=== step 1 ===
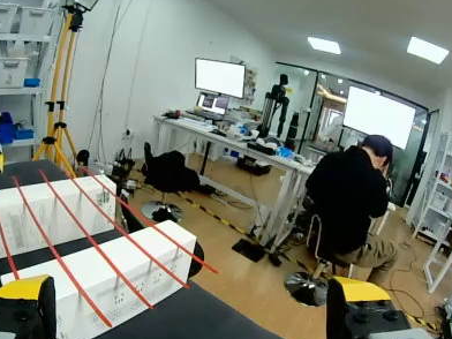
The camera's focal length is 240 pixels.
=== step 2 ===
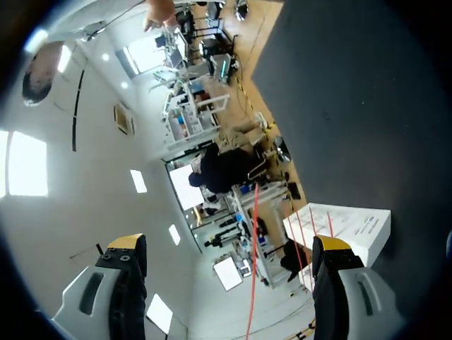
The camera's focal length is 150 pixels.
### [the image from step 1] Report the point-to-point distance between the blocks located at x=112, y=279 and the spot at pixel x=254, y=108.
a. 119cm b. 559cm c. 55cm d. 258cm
b

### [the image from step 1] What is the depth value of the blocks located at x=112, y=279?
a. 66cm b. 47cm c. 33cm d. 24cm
d

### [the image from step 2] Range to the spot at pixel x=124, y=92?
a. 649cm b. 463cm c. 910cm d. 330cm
d

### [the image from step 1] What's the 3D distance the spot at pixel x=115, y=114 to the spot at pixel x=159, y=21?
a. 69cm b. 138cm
b

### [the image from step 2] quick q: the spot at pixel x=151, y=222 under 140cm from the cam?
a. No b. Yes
a

